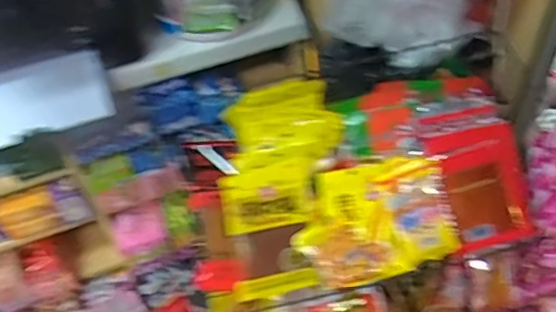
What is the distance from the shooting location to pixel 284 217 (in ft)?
2.50

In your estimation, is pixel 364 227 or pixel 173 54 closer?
pixel 364 227

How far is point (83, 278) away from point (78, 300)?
5.0 centimetres

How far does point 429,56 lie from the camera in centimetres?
81.7

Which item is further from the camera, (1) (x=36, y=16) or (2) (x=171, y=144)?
(2) (x=171, y=144)

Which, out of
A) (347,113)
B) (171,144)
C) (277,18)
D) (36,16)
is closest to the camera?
(36,16)

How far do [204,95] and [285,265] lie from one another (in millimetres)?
370

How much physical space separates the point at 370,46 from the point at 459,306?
0.42 meters

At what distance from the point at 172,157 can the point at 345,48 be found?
40.0cm

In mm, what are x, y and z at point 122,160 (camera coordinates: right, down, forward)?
(-286, 8, 1058)

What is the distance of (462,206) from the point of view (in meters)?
0.79

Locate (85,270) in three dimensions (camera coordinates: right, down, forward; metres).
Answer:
(-0.441, 0.262, 1.320)

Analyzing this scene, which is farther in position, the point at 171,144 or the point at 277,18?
the point at 171,144

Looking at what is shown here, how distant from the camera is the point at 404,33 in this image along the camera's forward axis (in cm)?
82.2

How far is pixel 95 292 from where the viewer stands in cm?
130.7

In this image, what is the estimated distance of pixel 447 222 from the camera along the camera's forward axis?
79.0 centimetres

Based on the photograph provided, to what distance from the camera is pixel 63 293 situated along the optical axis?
124.7 cm

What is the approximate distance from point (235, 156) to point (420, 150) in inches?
10.60

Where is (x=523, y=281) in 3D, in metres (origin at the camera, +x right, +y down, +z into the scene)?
(0.394, 0.201, 0.884)

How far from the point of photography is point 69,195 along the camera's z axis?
3.539ft

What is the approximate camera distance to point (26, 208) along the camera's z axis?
105.3cm

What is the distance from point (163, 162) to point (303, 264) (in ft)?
1.41

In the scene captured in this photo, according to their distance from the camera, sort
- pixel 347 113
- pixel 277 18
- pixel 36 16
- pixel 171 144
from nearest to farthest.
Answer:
pixel 36 16 < pixel 347 113 < pixel 277 18 < pixel 171 144
